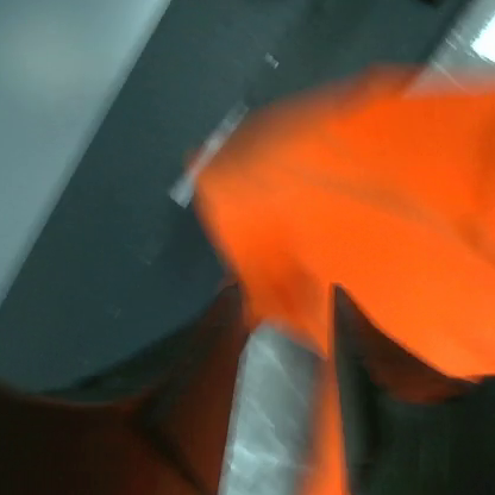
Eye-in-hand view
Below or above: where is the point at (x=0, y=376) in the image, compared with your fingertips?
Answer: below
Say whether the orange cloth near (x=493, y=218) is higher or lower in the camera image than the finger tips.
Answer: higher
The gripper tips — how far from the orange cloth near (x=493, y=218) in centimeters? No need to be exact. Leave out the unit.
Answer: 13
